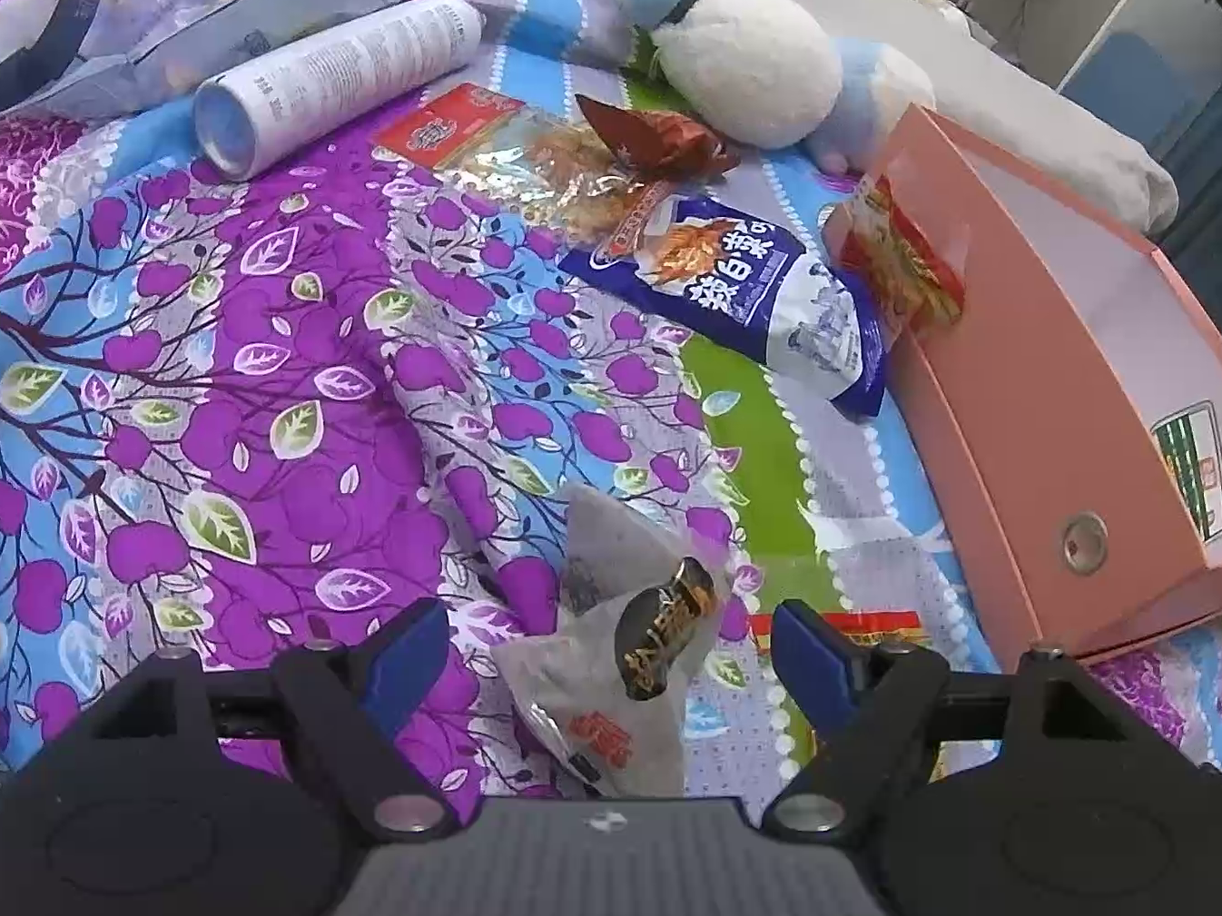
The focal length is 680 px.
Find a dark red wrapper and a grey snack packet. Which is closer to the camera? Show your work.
Dark red wrapper: pixel (649, 142), depth ≈ 34.8 cm
Grey snack packet: pixel (639, 655), depth ≈ 17.8 cm
Depths: 17.8 < 34.8
Answer: grey snack packet
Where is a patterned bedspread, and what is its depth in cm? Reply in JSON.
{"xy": [158, 390], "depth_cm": 21.0}
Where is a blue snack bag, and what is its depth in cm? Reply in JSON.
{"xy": [750, 291], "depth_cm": 33.2}
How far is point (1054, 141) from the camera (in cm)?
70.8
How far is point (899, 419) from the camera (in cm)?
34.3
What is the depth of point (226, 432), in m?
0.212
